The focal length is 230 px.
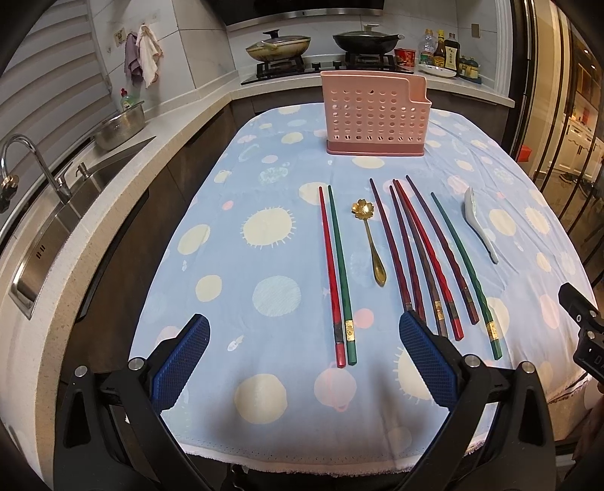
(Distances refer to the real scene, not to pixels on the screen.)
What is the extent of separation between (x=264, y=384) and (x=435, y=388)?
5.70 inches

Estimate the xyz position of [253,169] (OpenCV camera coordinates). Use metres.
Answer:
(-0.085, -0.131, 0.384)

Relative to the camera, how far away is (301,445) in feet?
0.427

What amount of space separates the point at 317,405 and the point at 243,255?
179 mm

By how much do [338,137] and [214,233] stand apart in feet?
0.840

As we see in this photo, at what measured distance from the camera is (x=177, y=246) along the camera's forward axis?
289 millimetres

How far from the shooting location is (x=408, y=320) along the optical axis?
0.102 m

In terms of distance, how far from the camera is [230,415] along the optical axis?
0.492 ft

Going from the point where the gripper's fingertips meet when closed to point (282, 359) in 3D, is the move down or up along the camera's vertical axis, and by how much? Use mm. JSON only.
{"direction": "down", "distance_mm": 63}

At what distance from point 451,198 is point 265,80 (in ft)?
2.880

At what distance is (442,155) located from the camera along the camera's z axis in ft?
1.184

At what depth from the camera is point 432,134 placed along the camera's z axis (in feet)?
1.386

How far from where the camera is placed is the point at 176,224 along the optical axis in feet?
1.682

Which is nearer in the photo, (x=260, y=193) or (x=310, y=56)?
(x=260, y=193)

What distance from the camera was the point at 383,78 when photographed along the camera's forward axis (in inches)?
10.46

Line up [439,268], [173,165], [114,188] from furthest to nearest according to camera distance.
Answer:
[173,165], [114,188], [439,268]

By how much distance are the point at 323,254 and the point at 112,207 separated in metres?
0.357

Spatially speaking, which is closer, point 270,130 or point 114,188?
point 114,188

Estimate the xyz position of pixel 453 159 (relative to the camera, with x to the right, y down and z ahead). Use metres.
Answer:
(0.287, -0.163, 0.351)

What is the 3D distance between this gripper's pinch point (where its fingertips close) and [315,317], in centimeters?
8.2

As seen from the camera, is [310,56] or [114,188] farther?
[310,56]

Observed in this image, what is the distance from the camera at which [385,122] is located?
0.325 metres

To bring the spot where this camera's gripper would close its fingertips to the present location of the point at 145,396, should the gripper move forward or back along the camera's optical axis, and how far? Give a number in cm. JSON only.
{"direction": "back", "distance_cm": 8.3}

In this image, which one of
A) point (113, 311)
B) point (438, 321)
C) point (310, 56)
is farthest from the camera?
point (310, 56)

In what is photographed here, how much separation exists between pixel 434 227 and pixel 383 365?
0.175 meters

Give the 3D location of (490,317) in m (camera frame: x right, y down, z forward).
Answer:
(0.190, 0.073, 0.169)

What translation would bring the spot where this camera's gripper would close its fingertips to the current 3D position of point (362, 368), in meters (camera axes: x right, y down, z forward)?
(0.050, 0.067, 0.038)
